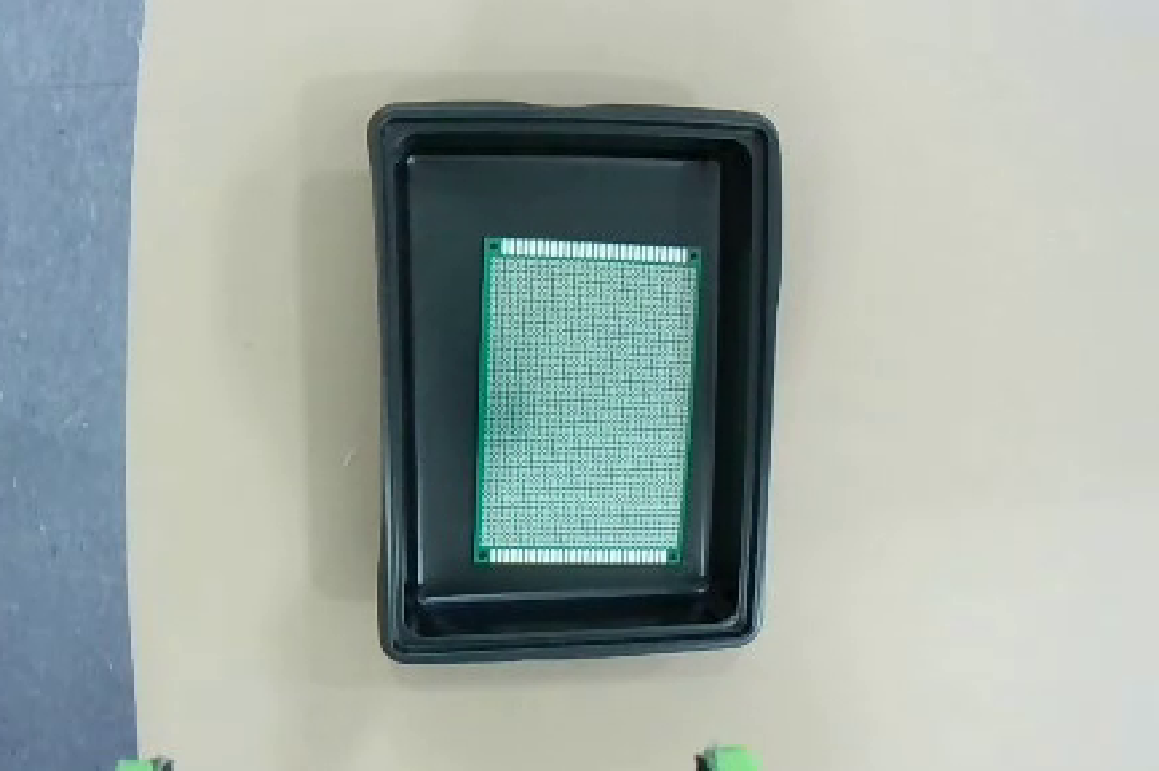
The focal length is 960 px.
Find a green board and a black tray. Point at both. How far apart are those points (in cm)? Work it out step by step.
Green board: at (587, 319), depth ~ 34.2 cm
Black tray: at (464, 172), depth ~ 32.7 cm
Difference across the image ~ 6.7 cm
Depth difference = 34.2 - 32.7 = 1.5 cm
Distance = sqrt(difference across the image**2 + depth difference**2) = sqrt(6.7**2 + 1.5**2) = 6.9 cm
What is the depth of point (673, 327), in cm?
34.3
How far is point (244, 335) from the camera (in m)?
0.340
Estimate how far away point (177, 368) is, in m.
0.341
